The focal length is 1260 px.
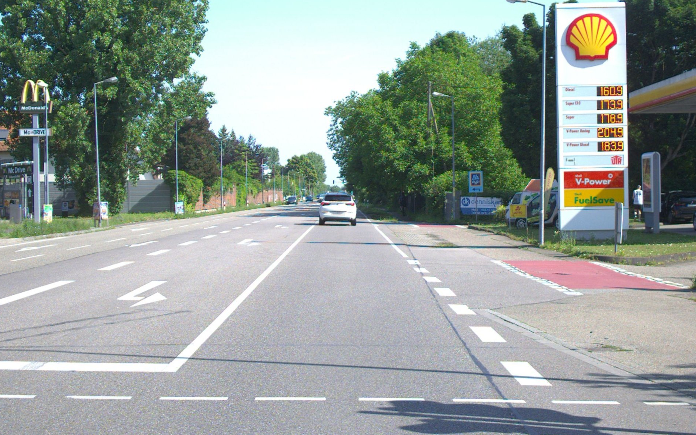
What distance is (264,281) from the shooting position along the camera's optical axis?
69.4ft

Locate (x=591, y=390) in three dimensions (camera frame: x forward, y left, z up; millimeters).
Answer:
(9961, -1924, -1355)

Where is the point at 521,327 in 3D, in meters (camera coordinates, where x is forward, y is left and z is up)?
(14.46, -1.99, -1.25)

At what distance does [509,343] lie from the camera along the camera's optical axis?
1296 cm

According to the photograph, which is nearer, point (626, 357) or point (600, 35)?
point (626, 357)

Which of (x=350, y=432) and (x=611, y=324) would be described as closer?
(x=350, y=432)

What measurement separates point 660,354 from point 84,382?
555 cm

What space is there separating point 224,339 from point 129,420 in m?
4.54

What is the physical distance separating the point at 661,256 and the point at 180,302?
1692cm

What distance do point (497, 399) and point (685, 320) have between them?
6564 millimetres

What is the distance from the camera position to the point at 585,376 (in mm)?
10833

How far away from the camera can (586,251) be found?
3175 cm

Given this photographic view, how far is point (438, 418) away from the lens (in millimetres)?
8629

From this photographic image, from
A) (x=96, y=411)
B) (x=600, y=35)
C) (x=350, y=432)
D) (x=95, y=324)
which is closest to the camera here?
(x=350, y=432)

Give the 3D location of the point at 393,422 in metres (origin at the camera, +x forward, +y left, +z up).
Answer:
(8.43, -0.31, -1.36)

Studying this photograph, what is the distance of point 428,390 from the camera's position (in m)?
9.84

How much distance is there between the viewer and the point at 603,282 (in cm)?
2200

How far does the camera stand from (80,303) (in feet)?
56.1

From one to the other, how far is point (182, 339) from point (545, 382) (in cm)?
431

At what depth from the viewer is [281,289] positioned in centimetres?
1957

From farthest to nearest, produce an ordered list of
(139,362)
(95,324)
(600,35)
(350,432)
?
(600,35)
(95,324)
(139,362)
(350,432)

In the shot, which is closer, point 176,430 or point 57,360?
point 176,430

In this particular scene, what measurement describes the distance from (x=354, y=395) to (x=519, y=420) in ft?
5.00
